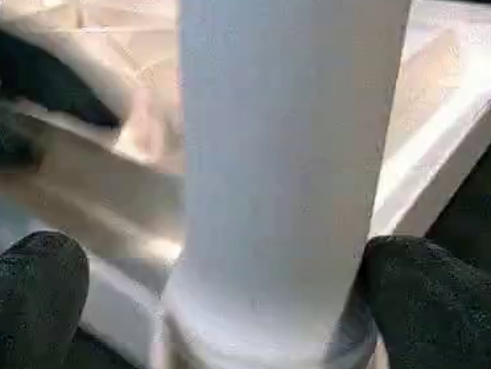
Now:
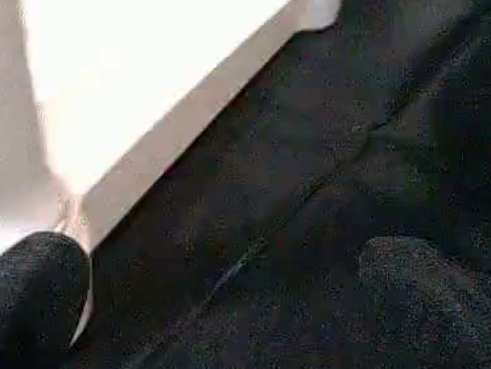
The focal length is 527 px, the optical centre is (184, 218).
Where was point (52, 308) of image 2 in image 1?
on the gripper
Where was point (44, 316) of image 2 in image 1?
on the gripper
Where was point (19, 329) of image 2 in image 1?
on the gripper
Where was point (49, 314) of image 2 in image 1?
on the gripper
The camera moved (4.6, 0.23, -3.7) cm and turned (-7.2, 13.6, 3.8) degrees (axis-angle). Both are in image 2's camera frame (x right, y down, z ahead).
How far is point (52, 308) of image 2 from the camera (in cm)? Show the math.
Match in image 1: it moves with the camera, so can't triangulate
Estimated depth ≈ 8.7 cm
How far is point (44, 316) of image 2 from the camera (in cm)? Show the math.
Match in image 1: it moves with the camera, so can't triangulate
Estimated depth ≈ 8.4 cm
